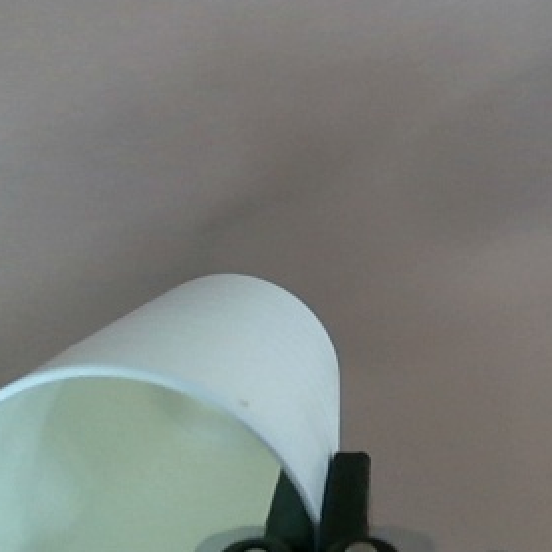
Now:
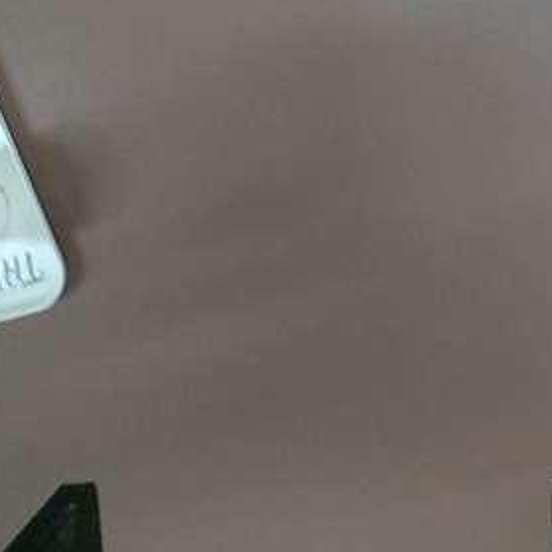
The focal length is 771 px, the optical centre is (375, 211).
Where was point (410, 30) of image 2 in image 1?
[270, 25]
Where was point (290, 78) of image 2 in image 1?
[85, 133]
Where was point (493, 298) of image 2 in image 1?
[480, 442]
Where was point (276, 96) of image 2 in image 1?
[68, 165]
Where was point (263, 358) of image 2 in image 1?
out of view
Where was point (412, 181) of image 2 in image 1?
[317, 276]
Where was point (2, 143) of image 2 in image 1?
out of view
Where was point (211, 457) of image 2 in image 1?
out of view
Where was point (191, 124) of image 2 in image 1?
out of view
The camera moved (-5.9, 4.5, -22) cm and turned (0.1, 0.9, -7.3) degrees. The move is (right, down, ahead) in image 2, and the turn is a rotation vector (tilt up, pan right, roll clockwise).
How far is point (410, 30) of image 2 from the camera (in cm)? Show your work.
Match in image 1: (270, 25)
Lens distortion: small
Corrected for the turn = (270, 25) rotated by (-0.1, -0.9, 7.3) degrees = (282, 13)
Shift in x = 282 - 410 = -128 px
Pixels from centre = 282 - 375 = -93 px
Depth = (focal length × move right - pixels from centre × move ahead) / shift = (771 × (-5.9) - (-93) × (-22)) / (-128) = (-4548.9 - 2046) / (-128) = -6594.9 / (-128) = 51.5 cm
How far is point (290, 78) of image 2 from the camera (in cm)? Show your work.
Match in image 1: (85, 133)
Lens distortion: small
Corrected for the turn = (85, 133) rotated by (-0.1, -0.9, 7.3) degrees = (83, 97)
Shift in x = 83 - 290 = -207 px
Pixels from centre = 83 - 375 = -292 px
Depth = (focal length × move right - pixels from centre × move ahead) / shift = (771 × (-5.9) - (-292) × (-22)) / (-207) = (-4548.9 - 6424) / (-207) = -10972.9 / (-207) = 53.0 cm
